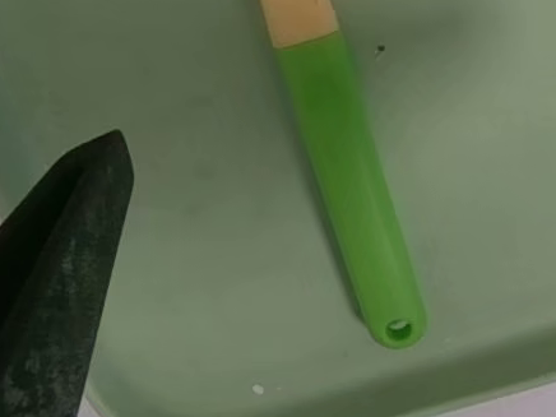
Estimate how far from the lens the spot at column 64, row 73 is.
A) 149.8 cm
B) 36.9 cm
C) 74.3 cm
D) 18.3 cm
D
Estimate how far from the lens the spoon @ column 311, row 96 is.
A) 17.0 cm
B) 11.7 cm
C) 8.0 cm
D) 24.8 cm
A
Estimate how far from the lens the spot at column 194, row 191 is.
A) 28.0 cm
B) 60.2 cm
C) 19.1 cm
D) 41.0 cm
C
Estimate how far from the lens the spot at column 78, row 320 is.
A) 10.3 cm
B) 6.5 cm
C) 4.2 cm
A
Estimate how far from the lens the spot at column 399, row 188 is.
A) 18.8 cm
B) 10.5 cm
A
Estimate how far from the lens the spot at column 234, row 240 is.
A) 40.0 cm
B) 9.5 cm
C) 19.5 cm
C
